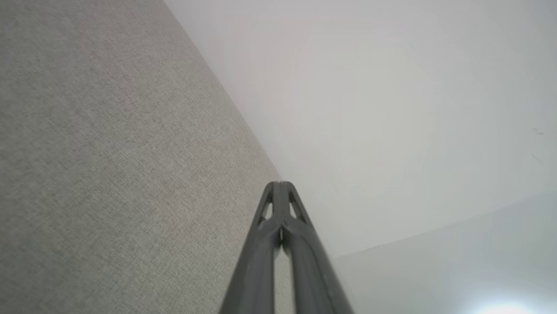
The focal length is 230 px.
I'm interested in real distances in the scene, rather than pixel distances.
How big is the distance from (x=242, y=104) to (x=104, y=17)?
1.243 ft

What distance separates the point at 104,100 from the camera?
0.636 feet

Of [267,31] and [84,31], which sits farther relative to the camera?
[267,31]

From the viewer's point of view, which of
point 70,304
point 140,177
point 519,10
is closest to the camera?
point 70,304

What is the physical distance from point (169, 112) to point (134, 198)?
11.1 centimetres

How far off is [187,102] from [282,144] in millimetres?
381

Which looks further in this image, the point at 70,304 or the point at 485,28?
the point at 485,28

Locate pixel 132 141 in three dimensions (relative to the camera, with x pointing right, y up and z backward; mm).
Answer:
(-127, 13, -201)

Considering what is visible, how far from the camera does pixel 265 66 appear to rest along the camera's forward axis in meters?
0.545

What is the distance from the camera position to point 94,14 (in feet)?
0.738

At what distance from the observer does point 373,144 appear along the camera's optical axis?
1.977ft

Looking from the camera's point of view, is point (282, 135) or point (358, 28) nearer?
point (358, 28)

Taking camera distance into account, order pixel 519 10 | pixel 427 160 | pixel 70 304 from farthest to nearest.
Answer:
pixel 427 160 → pixel 519 10 → pixel 70 304

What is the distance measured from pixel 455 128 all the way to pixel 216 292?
60.7 cm

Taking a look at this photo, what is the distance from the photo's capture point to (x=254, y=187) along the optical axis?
1.122ft

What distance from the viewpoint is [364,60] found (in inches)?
19.73

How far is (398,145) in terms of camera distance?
1.934 feet

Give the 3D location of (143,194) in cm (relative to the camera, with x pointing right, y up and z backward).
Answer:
(-11.0, -3.1, -19.0)

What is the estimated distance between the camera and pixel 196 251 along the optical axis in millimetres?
210

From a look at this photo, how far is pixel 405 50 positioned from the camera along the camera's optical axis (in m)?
0.469

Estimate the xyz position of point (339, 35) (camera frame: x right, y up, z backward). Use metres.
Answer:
(0.131, 0.258, -0.485)

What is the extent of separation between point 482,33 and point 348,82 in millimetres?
265

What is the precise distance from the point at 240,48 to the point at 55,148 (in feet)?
1.495
